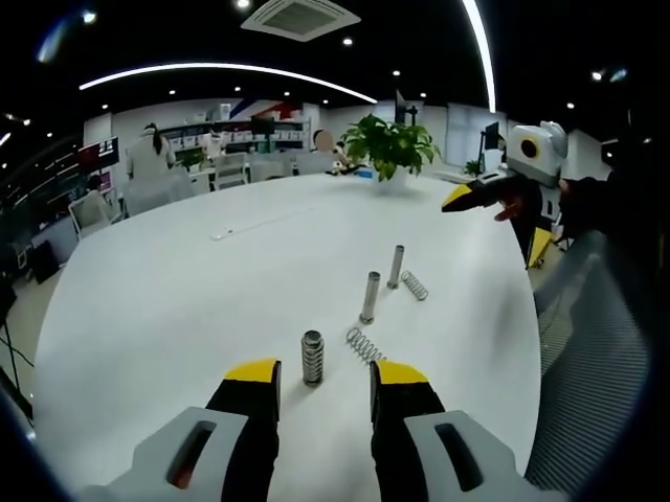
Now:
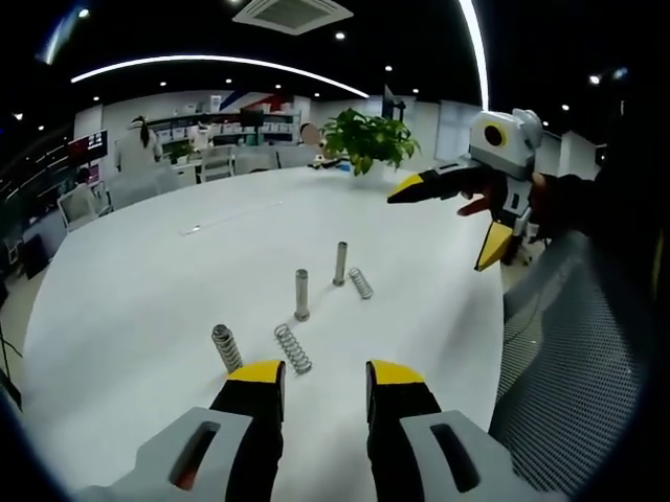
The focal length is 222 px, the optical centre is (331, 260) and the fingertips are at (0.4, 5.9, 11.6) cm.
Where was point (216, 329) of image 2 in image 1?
[307, 336]
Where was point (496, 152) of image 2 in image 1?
[531, 163]
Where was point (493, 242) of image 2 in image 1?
[537, 245]
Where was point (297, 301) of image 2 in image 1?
[365, 303]
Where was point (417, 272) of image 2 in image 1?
[459, 274]
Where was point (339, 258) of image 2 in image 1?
[396, 262]
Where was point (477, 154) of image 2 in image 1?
[514, 164]
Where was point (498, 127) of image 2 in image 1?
[533, 140]
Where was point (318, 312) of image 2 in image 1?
[380, 314]
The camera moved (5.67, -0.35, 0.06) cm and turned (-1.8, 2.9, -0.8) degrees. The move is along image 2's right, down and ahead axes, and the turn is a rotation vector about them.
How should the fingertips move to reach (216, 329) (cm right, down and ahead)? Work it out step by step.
In image 1: (307, 336)
Lens distortion: too large to triangulate
Estimated depth: about 13.5 cm
Right of the camera: about -8.0 cm
Down from the camera: about 4.9 cm
Offset = (right, down, depth) - fingertips = (-8.0, 4.9, 13.5) - (0.4, 5.9, 11.6) = (-8.4, -1.0, 1.9) cm
If I closed now, would that point be between the fingertips? no
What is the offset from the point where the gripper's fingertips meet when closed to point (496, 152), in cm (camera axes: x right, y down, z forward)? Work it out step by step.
In image 1: (531, 163)
Lens distortion: too large to triangulate
Estimated depth: about 16.6 cm
Right of the camera: about 17.7 cm
Down from the camera: about -11.5 cm
Offset = (right, down, depth) - fingertips = (17.7, -11.5, 16.6) - (0.4, 5.9, 11.6) = (17.3, -17.4, 5.0) cm
If I closed now, would that point be between the fingertips? no
